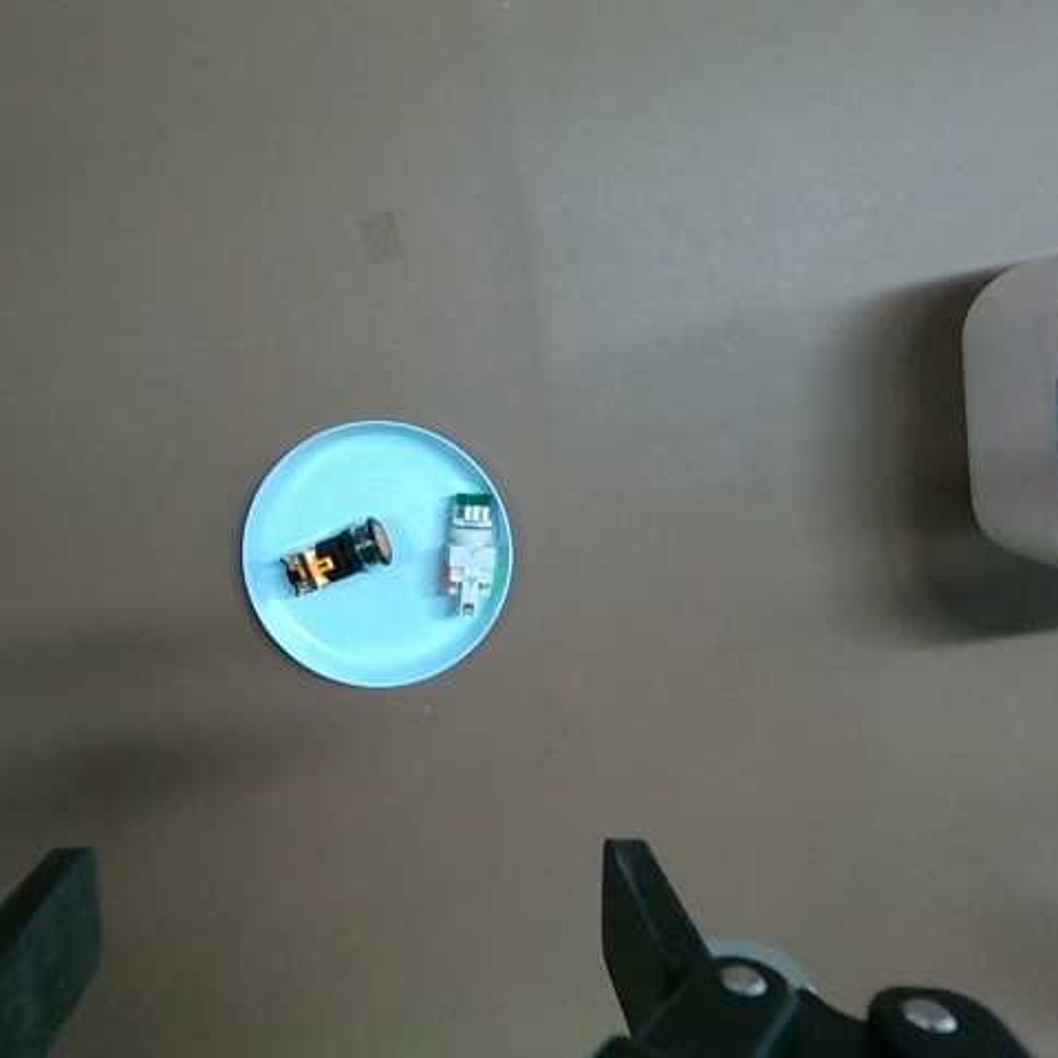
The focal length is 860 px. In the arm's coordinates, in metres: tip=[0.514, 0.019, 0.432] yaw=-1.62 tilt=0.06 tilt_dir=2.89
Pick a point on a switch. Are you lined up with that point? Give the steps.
Switch: at (340, 556)
Spot straight below the gripper: (404, 532)
Gap right in the picture ≈ -0.042 m
Gap up in the picture ≈ -0.012 m
Picture right, in the arm's axes = (cos(yaw), sin(yaw)) = (cos(-1.62), sin(-1.62)) = (-0.049, -0.999)
Picture up, in the arm's axes = (-sin(yaw), cos(yaw)) = (0.999, -0.049)
Move = gap right × picture right + gap up × picture up = -0.042 × (-0.049, -0.999) + (-0.012) × (0.999, -0.049) = (-0.010, 0.043) m
Target = tip + move = (0.514, 0.019) + (-0.010, 0.043) = (0.504, 0.062) m
Length of the move = √((-0.010)² + 0.043²) = 0.044 m
Lined up (within 0.02 m)? 0.044 ≥ 0.02, so no
